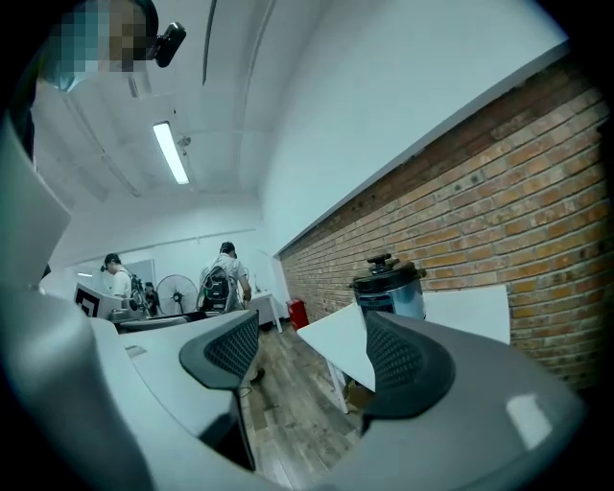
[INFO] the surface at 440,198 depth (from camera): 51.4 cm
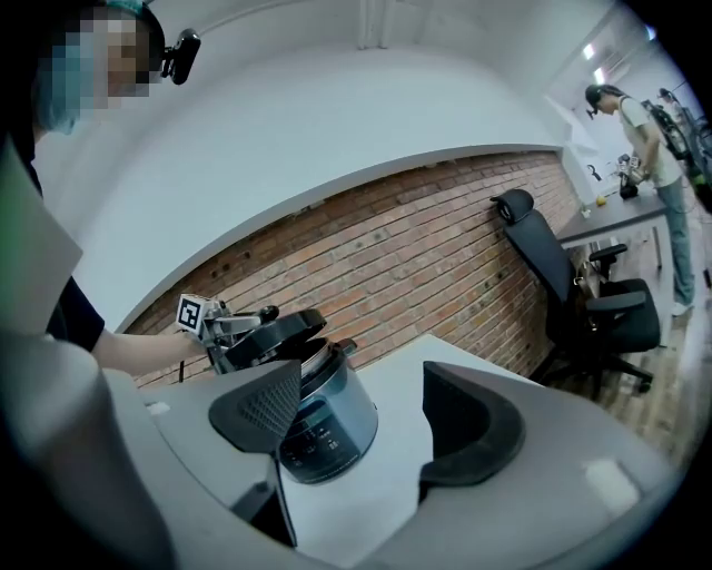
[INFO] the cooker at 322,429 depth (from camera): 19.0 cm
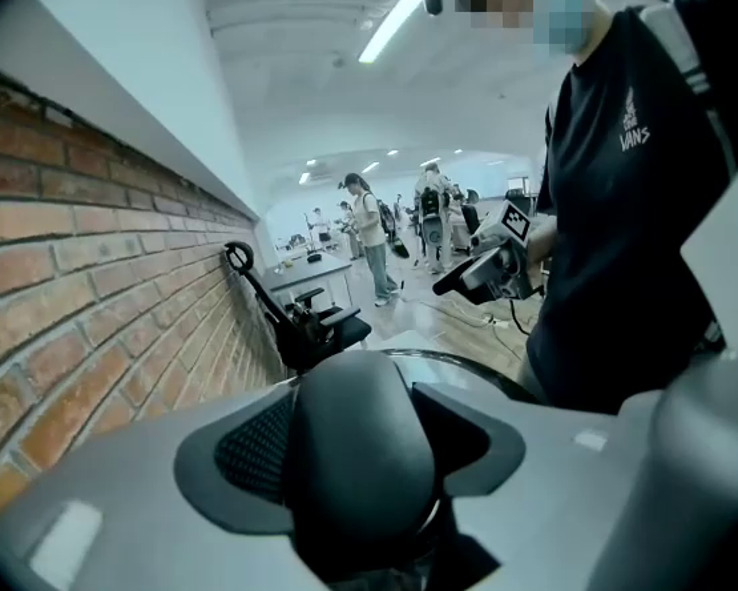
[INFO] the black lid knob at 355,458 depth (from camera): 7.2 cm
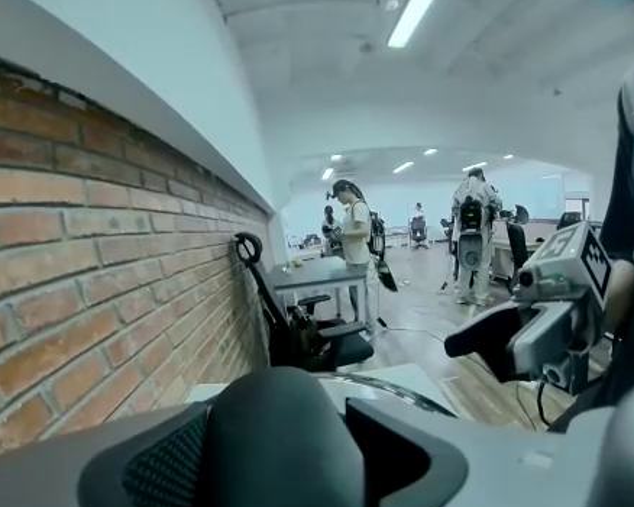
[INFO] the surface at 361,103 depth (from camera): 268.3 cm
